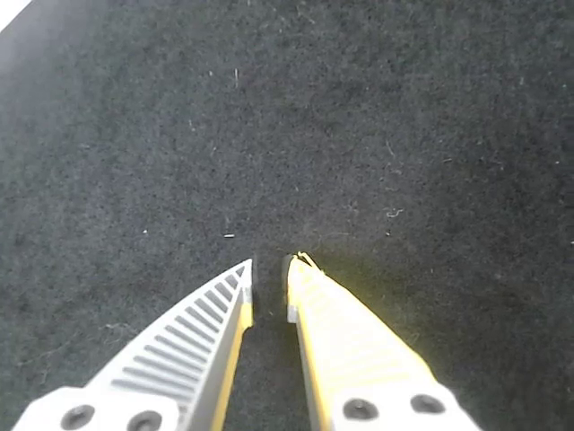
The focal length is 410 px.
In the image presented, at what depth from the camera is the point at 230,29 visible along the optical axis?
127mm

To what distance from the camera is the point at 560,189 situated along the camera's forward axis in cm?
13.4

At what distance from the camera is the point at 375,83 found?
12.9cm

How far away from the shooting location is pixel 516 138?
132mm

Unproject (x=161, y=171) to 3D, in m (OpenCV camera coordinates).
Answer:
(-0.037, -0.013, 0.131)

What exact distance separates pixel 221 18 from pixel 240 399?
123 mm

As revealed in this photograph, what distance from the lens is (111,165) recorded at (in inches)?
5.15

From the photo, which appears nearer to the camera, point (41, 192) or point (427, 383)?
point (427, 383)

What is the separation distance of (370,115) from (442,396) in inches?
3.35

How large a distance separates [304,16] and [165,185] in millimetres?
68

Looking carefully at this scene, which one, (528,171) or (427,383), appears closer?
(427,383)

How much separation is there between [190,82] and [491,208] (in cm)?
10.5

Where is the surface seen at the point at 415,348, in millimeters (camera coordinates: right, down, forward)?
(46, 46, 138)

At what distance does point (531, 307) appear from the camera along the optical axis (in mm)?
137

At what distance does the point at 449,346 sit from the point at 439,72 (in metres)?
0.089

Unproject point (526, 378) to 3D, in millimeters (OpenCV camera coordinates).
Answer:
(84, 57, 139)

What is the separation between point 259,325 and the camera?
0.443ft

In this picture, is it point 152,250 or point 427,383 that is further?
point 152,250

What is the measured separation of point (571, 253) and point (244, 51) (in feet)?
0.412

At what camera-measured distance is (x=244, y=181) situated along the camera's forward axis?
13.1cm

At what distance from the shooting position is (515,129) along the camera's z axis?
132 mm
